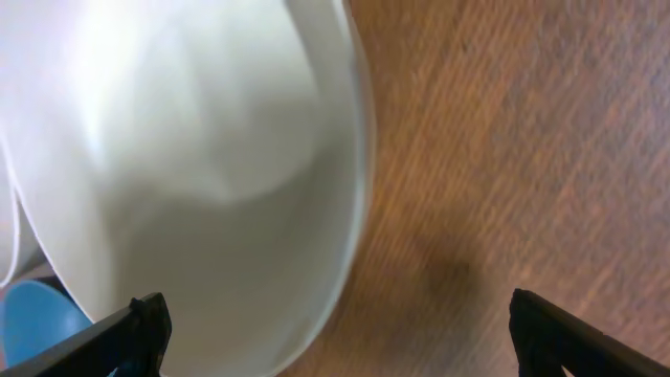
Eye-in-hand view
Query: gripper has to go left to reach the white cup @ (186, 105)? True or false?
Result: true
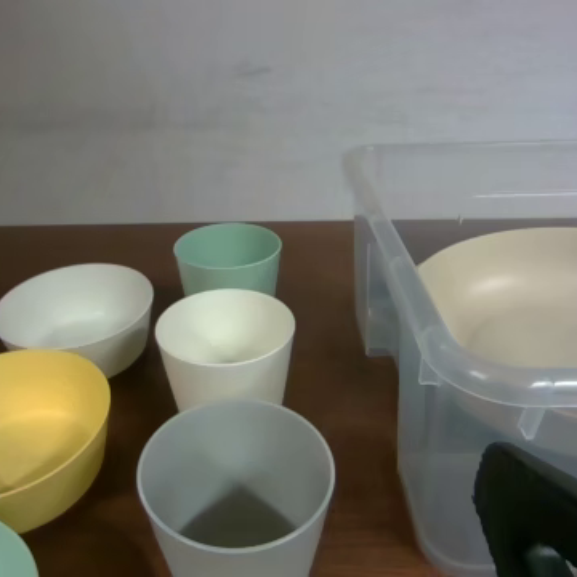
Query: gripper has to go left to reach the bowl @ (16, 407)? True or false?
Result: true
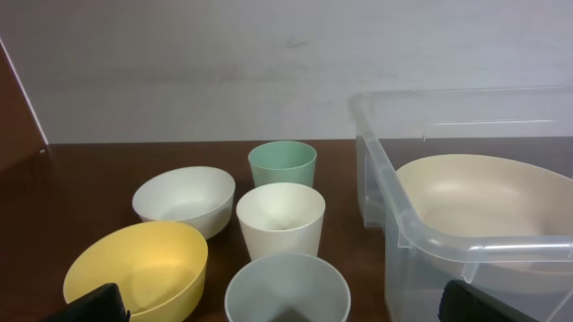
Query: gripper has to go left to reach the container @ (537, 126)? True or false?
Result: false
